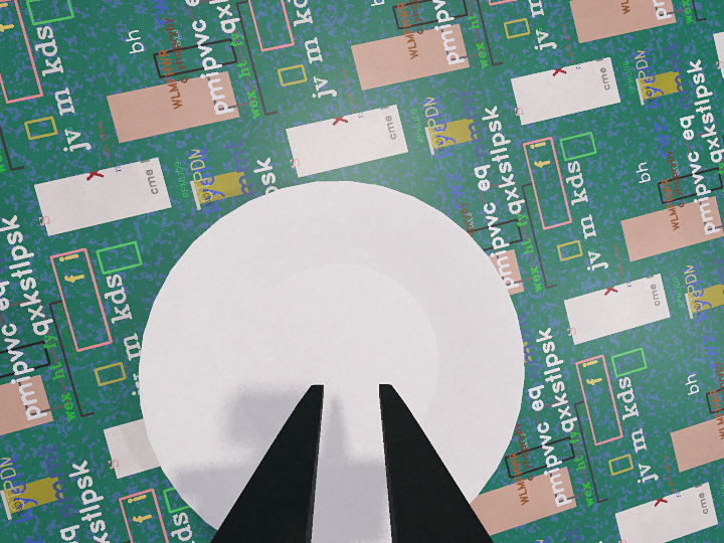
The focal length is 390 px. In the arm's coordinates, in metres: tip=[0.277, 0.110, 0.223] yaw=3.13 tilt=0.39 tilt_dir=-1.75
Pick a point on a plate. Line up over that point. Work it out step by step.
Plate: pixel (337, 325)
Going straight down, the gripper lands at: (337, 328)
Offset right in the image ≈ 0.000 m
Offset up in the image ≈ 0.002 m
Image right, in the arm's axes = (cos(yaw), sin(yaw)) = (cos(3.13), sin(3.13)) = (-1.000, 0.012)
Image up, in the arm's axes = (-sin(yaw), cos(yaw)) = (-0.012, -1.000)
Move = offset right · image right + offset up · image up = 0.000 · (-1.000, 0.012) + 0.002 · (-0.012, -1.000) = (0.000, -0.002) m
Goal = tip + move = (0.277, 0.110) + (0.000, -0.002) = (0.277, 0.108) m
Length of the move = √(0.000² + (-0.002)²) = 0.002 m
Lined up already (within 0.02 m)? 0.002 < 0.02, so yes
